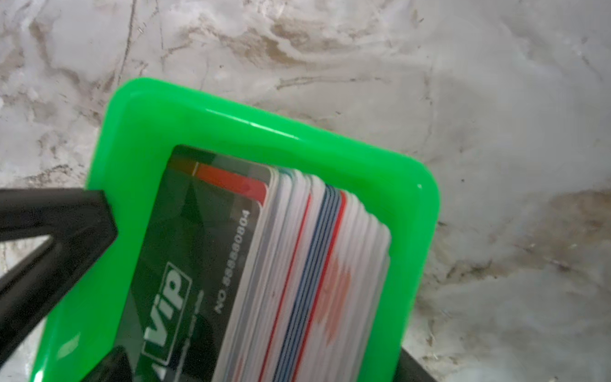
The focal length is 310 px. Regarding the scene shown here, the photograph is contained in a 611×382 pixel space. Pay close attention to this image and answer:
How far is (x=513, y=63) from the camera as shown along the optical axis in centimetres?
15.8

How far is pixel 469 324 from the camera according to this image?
149 millimetres

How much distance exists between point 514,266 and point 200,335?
0.135m

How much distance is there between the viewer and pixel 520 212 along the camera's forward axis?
0.497 feet

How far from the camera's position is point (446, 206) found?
15.5cm

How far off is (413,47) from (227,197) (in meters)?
0.128

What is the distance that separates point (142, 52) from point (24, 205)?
0.153 meters

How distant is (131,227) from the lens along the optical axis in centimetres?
9.1

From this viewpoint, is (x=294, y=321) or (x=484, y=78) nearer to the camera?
(x=294, y=321)

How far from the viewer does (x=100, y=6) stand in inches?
7.52

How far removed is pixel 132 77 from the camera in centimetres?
18.2

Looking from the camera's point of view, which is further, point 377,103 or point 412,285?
point 377,103

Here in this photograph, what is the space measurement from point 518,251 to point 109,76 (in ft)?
0.793

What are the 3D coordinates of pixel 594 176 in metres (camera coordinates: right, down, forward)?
(0.118, -0.006, 0.150)

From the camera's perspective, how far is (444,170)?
0.156 metres

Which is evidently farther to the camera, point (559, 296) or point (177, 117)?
point (559, 296)

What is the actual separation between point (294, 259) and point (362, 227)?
0.020 meters

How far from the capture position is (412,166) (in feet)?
0.276

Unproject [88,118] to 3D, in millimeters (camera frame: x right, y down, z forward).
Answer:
(-145, -46, 184)

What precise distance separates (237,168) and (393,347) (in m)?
0.060

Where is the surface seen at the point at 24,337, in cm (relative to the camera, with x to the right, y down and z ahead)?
(-6.9, 3.4, 6.6)
